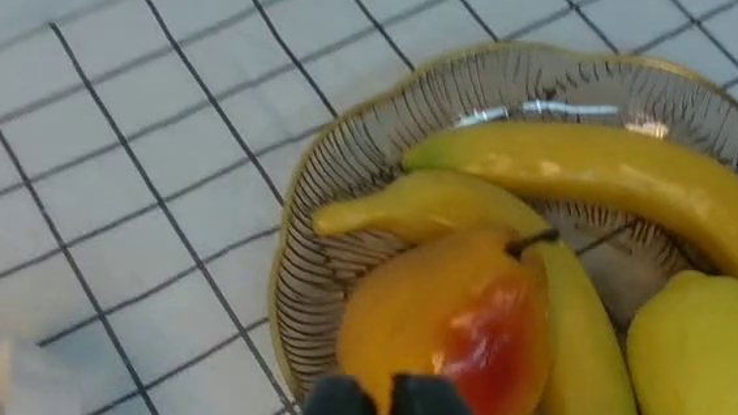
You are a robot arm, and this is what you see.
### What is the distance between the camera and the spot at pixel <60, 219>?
53.6 cm

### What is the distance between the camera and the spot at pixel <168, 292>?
51.8 cm

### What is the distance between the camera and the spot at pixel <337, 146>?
53.1 cm

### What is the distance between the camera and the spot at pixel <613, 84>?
55.7 cm

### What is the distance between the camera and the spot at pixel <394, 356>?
42.3 cm

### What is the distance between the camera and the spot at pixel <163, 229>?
53.7 cm

